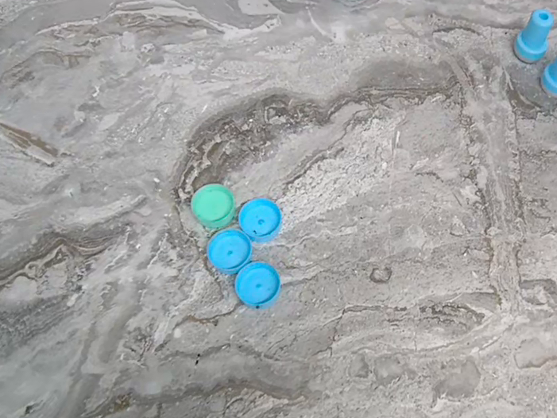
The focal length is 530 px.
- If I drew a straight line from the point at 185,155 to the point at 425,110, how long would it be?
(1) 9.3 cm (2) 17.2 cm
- (2) 17.2 cm
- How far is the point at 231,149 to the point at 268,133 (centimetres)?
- 2.8 cm
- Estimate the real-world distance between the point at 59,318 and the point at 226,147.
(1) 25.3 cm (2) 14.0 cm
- (2) 14.0 cm
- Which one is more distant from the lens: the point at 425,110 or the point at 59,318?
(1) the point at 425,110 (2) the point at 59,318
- (1) the point at 425,110
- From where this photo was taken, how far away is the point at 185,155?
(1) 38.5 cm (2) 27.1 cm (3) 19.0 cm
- (1) 38.5 cm
